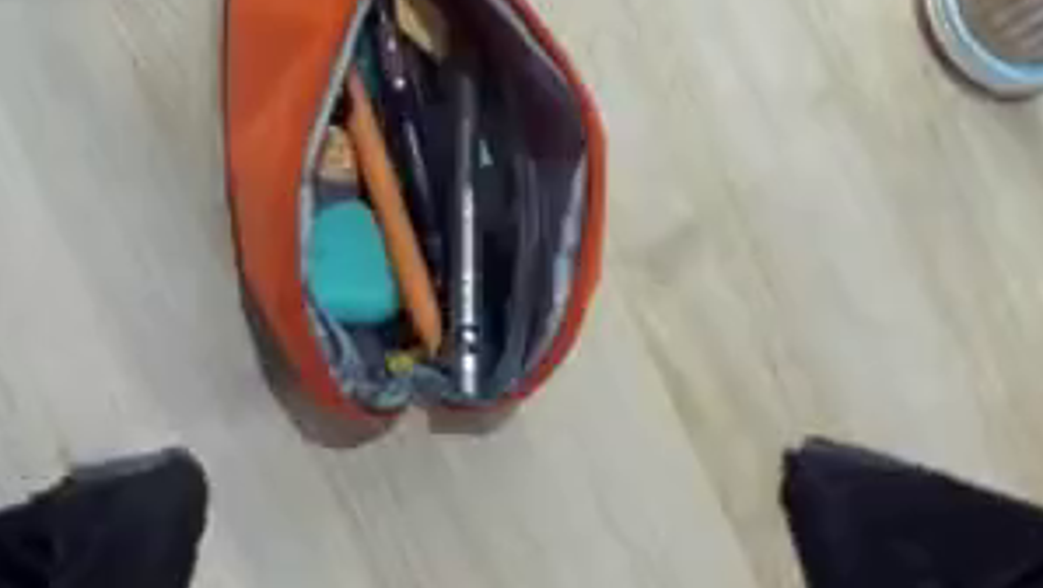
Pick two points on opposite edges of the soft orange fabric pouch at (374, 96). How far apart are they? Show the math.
Physical size: about 12.0 cm
Opposite edges: (225, 96), (589, 96)
Apparent size = 589 - 225 = 364 px
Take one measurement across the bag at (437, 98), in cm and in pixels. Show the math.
Physical size: about 12.0 cm
Opposite edges: (225, 98), (589, 98)
Apparent size = 589 - 225 = 364 px
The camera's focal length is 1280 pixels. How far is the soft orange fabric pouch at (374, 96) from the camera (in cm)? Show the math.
Distance from the camera = focal length * physical size / apparent size = 1280 * 12.0 / 364 = 42.2 cm
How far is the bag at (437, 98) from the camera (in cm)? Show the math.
Distance from the camera = focal length * physical size / apparent size = 1280 * 12.0 / 364 = 42.2 cm
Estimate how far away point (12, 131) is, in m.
0.440
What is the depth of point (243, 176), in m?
0.406
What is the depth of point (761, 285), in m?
0.517
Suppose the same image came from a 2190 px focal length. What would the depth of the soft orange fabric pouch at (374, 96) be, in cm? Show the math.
Distance from the camera = focal length * physical size / apparent size = 2190 * 12.0 / 364 = 72.2 cm
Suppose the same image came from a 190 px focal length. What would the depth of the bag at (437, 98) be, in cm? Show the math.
Distance from the camera = focal length * physical size / apparent size = 190 * 12.0 / 364 = 6.3 cm
